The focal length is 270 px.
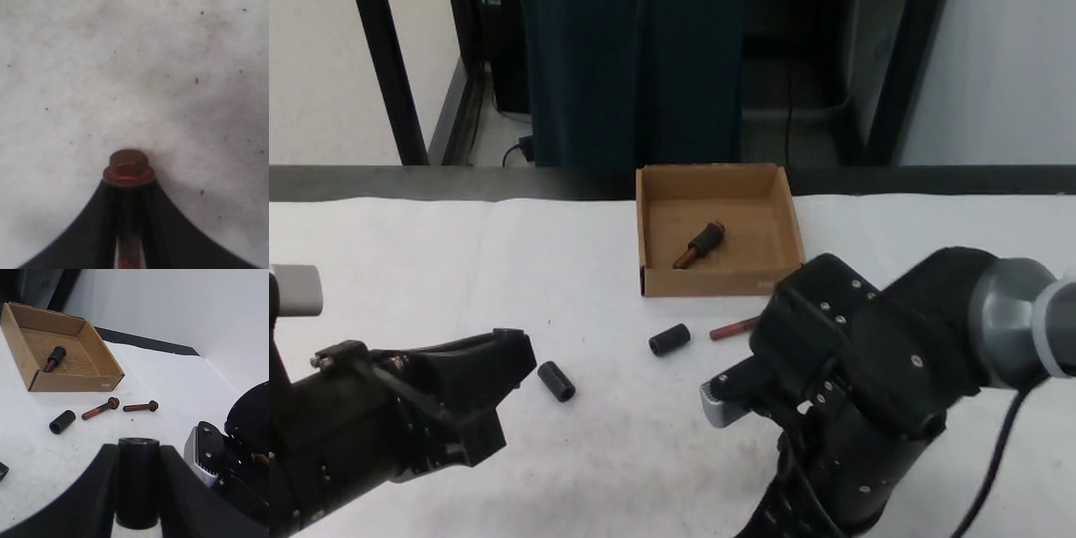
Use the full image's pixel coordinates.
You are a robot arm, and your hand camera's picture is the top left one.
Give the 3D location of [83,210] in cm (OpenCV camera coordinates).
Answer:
(-1.7, 2.5, 9.0)

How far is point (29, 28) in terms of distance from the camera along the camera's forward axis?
0.10m

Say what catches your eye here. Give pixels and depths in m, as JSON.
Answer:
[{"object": "white bench", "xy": [31, 84], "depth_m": 0.104}, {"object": "red bolt", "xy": [128, 166], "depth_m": 0.102}]

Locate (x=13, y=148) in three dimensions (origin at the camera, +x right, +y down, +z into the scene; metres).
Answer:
(-0.050, 0.006, 0.112)

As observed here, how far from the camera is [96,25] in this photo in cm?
9.5

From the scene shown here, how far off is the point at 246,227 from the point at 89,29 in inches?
3.81

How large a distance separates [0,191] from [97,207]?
0.174ft

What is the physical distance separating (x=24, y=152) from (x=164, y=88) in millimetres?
62

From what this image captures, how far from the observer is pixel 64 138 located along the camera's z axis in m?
0.11

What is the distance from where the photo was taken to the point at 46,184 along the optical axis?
0.12m

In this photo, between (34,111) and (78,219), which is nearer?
(78,219)

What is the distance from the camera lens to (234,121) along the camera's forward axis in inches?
3.97

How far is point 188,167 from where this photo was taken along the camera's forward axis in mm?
108

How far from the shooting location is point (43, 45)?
0.10m

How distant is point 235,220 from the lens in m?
0.11

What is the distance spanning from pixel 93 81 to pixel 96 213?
0.05 m

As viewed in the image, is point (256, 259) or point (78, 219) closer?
point (78, 219)
